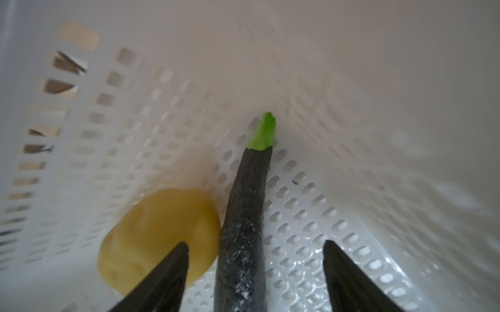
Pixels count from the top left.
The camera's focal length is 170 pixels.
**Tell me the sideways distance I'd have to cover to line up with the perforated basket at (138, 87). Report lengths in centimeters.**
left by 5.0 cm

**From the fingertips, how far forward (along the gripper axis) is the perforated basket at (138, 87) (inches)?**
0.7 in

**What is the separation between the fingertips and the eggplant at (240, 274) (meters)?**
0.024 m

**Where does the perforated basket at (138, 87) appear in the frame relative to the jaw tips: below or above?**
above

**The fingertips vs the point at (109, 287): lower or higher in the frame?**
higher

